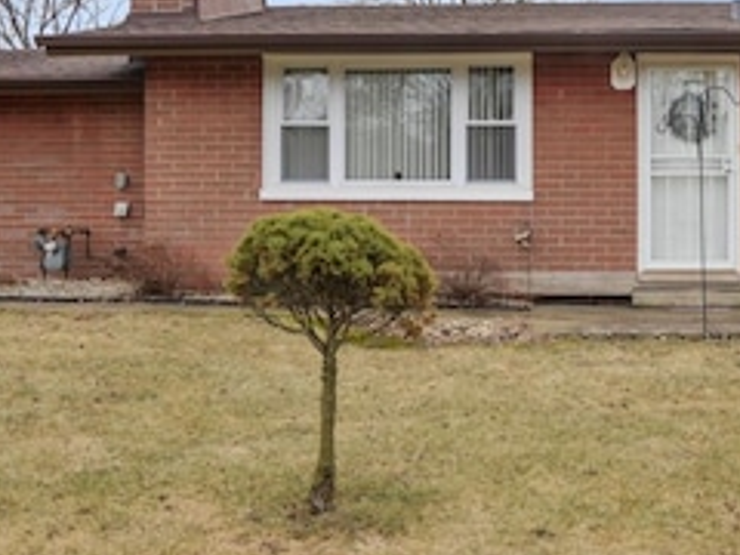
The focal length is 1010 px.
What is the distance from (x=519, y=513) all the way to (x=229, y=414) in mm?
2431

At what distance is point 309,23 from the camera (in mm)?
12212

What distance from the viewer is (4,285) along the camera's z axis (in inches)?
486

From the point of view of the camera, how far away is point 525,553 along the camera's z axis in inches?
163

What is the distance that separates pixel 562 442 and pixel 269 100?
676 centimetres

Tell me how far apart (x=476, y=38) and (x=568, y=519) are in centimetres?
670

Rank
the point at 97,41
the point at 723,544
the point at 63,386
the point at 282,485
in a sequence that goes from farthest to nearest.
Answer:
the point at 97,41
the point at 63,386
the point at 282,485
the point at 723,544

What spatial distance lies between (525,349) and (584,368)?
31.4 inches

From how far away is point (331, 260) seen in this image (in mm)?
4423

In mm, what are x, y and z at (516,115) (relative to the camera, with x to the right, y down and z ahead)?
(1585, -1743, 10694)

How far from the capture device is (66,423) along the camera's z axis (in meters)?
6.34

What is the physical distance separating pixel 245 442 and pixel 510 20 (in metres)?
7.47

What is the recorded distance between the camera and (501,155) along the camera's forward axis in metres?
10.8

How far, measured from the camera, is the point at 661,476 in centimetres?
489

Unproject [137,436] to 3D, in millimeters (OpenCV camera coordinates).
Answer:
(-1241, 857, 6066)

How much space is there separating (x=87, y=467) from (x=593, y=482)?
2.53 m

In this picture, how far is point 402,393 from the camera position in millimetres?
6751

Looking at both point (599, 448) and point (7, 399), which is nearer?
point (599, 448)

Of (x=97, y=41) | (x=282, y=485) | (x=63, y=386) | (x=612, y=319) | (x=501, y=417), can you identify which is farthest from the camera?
(x=97, y=41)

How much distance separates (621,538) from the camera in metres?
4.22

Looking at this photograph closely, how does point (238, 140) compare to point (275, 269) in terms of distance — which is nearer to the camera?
point (275, 269)

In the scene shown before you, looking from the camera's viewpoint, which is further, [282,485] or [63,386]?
[63,386]

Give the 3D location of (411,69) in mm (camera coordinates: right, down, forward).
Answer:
(474, -2276, 10982)
